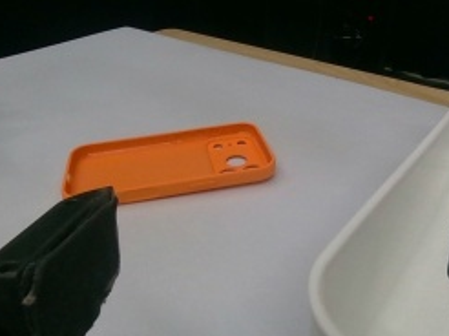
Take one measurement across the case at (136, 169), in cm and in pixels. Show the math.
True size: about 15.6 cm
Endpoints: (64, 180), (270, 150)
Size in pixels = sqrt((270 - 64)^2 + (180 - 150)^2) = 208 px
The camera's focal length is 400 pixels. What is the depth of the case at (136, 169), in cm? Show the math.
Depth = focal length * true size / size in pixels = 400 * 15.6 / 208 = 30.0 cm
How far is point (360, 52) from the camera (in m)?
1.89
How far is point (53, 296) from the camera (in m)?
0.07
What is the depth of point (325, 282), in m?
0.10
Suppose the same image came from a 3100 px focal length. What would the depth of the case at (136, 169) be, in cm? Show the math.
Depth = focal length * true size / size in pixels = 3100 * 15.6 / 208 = 232.5 cm
